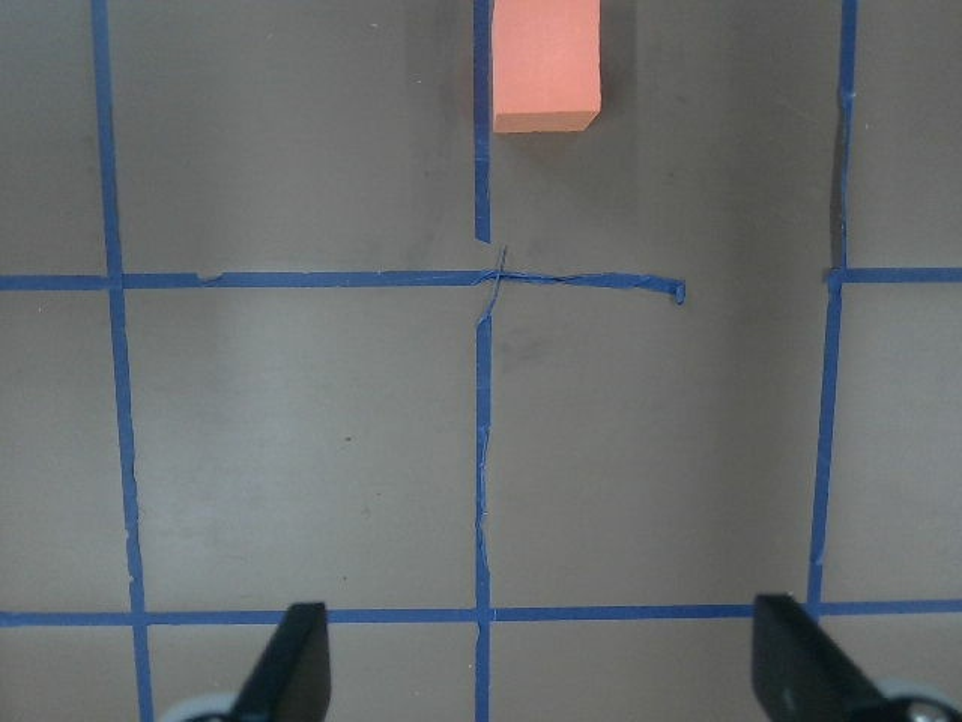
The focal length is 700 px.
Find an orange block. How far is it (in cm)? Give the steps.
Pixel: (546, 41)
Edge pixels: (493, 66), (598, 66)
Size in the image = 598 − 493 = 105 px
Real size ≈ 6.0 cm
Depth = focal length × real size ÷ size in the image = 700 × 6.0 ÷ 105 = 40.0 cm
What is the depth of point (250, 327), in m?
0.471
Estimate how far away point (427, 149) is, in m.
0.457
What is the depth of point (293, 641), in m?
0.127
